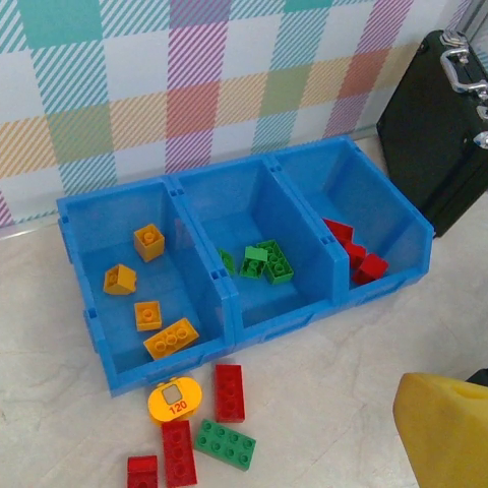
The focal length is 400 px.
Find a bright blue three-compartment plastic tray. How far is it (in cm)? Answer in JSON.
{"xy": [233, 205], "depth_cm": 64.5}
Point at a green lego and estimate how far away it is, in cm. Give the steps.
Pixel: (229, 446)
Endpoints: (198, 433), (251, 456)
Size in the image = sqrt((251 - 198)^2 + (456 - 433)^2) = 58 px
True size ≈ 6.3 cm
Distance from the camera = focal length * true size / size in the image = 400 * 6.3 / 58 = 43.4 cm
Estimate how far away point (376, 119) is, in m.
0.866
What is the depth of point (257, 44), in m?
0.587
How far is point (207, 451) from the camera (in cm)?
43.9
